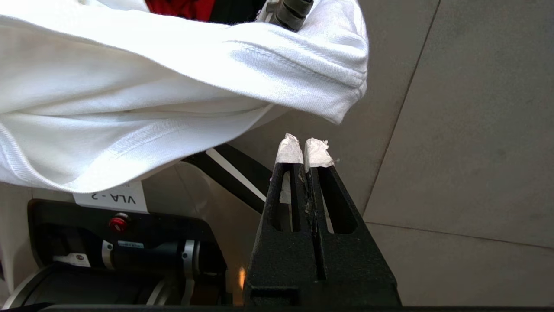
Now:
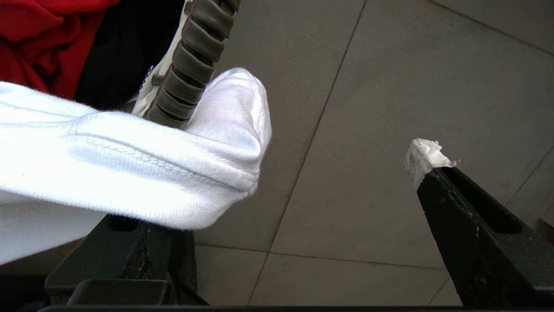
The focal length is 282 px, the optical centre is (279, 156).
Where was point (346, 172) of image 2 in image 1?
[445, 134]
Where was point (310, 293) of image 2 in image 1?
[405, 267]
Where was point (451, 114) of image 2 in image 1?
out of view
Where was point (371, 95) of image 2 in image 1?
[474, 43]
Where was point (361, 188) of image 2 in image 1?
[463, 152]
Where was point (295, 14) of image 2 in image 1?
out of view
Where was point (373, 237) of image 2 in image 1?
[481, 208]
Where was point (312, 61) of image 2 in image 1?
[401, 14]
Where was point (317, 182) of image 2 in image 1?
[411, 147]
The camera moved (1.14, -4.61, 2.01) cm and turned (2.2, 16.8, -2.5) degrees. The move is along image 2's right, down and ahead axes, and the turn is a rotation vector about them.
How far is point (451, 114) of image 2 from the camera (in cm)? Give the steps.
Match in image 1: out of view, so can't triangulate
Depth ≈ 59.2 cm
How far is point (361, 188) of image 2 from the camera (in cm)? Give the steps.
Match in image 1: (463, 152)
Lens distortion: small
Corrected for the turn = (463, 152) rotated by (-2.2, -16.8, 2.5) degrees = (361, 168)
Parallax in y = 168 - 188 = -20 px
Pixels from centre = 168 - 156 = 12 px
Depth = (focal length · move down - pixels from centre · move ahead) / parallax = (282 · (-4.61) - 12 · 2.01) / (-20) = (-1300.02 - 24.12) / (-20) = -1324.14 / (-20) = 66.2 cm
